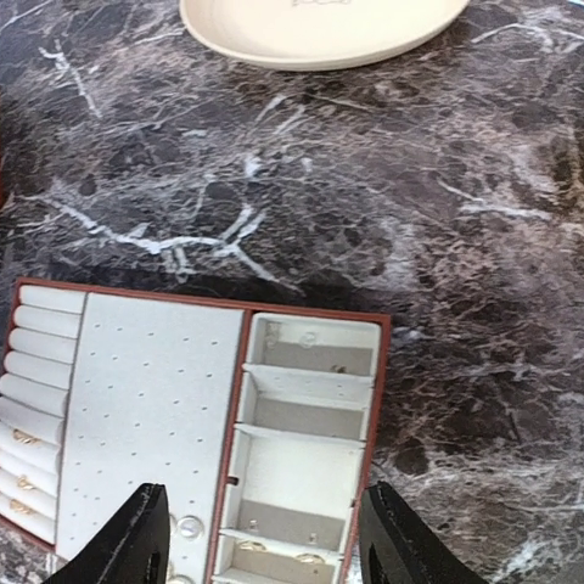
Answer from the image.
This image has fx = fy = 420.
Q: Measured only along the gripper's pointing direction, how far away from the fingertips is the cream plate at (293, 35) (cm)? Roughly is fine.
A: 22 cm.
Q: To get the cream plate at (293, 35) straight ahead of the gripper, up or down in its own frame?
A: Up.
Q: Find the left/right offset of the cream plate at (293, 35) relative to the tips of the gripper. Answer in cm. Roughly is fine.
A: 2 cm right.
